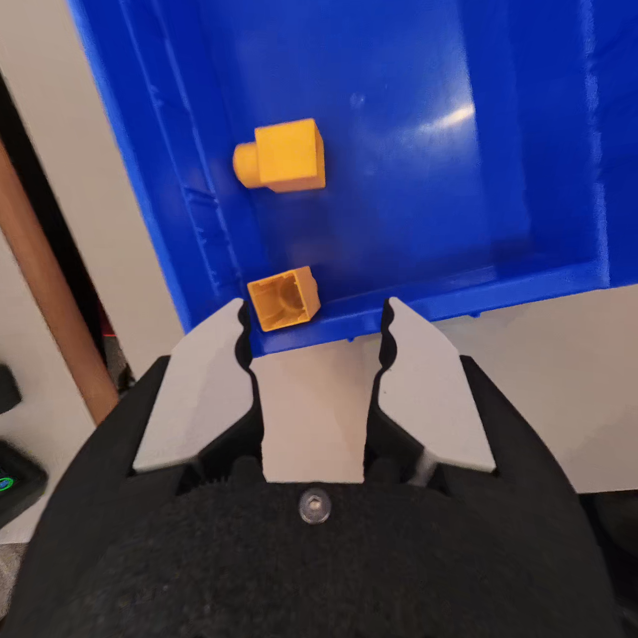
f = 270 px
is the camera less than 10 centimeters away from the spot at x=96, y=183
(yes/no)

No.

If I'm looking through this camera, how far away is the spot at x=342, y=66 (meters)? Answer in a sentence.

The camera is separated from the spot at x=342, y=66 by 0.18 meters.

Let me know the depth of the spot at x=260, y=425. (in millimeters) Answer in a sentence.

In camera coordinates, the spot at x=260, y=425 has a depth of 76 millimeters.

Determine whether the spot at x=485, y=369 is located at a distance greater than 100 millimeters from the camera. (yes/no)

Yes.

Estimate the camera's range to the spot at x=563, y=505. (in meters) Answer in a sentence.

The z-distance from the camera to the spot at x=563, y=505 is 0.05 meters.

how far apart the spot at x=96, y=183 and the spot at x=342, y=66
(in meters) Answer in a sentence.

A string stretched from the spot at x=96, y=183 to the spot at x=342, y=66 would measure 0.22 meters.

